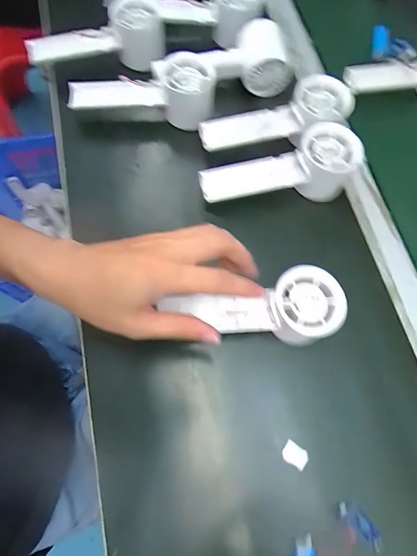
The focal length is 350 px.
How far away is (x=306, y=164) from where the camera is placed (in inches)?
13.66

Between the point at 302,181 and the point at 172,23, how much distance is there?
274 mm

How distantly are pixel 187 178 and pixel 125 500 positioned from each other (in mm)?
365

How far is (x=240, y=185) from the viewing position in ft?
1.157

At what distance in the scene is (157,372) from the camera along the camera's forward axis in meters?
0.376

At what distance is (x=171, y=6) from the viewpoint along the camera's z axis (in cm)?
44.4

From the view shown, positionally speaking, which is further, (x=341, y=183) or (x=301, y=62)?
(x=301, y=62)

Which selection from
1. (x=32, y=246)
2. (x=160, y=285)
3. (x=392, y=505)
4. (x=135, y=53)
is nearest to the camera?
(x=160, y=285)

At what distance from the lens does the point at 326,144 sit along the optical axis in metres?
0.356

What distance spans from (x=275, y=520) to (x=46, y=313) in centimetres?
39.6

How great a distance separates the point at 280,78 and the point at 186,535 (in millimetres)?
503

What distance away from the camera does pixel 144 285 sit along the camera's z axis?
242 millimetres

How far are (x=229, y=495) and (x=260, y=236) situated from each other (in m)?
0.275

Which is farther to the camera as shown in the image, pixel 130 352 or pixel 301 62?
pixel 301 62

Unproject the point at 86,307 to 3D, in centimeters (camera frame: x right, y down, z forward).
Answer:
(-8.8, 2.1, 25.3)

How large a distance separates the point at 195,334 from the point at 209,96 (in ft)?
0.869

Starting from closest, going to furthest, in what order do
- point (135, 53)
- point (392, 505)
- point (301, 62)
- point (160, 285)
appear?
point (160, 285), point (392, 505), point (135, 53), point (301, 62)

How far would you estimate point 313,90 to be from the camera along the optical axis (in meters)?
0.380

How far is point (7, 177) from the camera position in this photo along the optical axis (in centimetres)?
104.7

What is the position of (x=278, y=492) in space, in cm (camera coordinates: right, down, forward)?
(6.9, 21.0, 34.5)

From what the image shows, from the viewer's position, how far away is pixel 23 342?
464 millimetres

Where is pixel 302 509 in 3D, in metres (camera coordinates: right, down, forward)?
(0.090, 0.221, 0.337)
